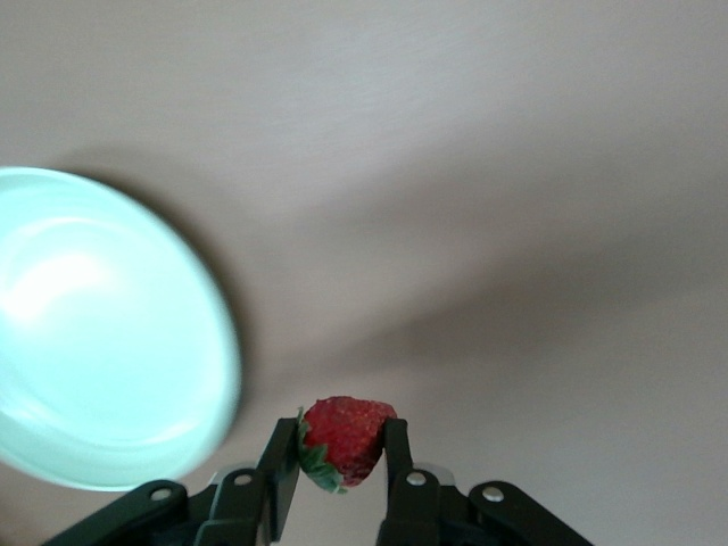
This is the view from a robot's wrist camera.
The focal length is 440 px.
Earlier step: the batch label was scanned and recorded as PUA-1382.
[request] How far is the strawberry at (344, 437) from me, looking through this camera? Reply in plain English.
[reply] 14.6 cm from the camera.
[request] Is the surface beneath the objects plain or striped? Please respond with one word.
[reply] Plain
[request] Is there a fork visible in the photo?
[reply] No, there is not.
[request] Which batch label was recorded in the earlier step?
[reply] The recorded batch label was PUA-1382.
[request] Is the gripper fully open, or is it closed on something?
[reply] Closed on an object
